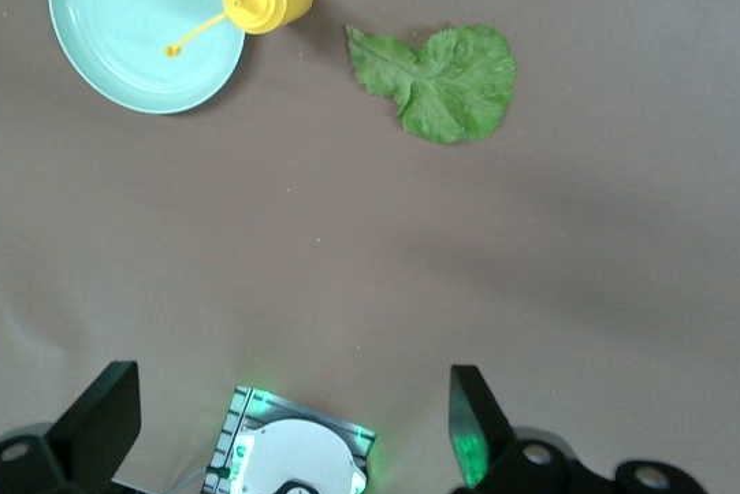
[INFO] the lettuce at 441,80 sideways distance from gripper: Right by 11.7 cm.
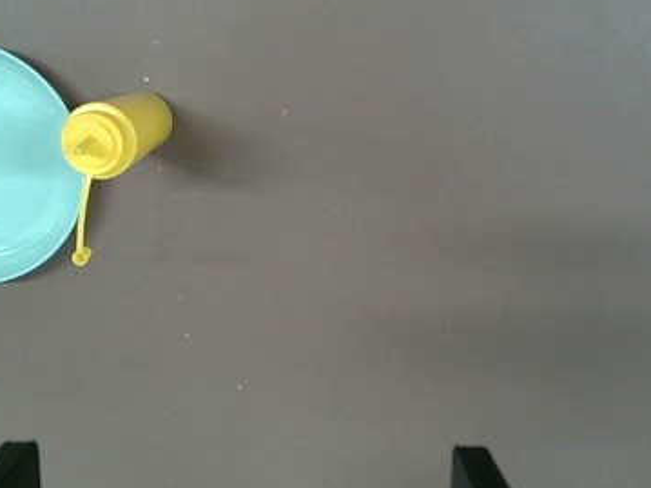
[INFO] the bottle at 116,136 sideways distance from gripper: Left by 9.6 cm.
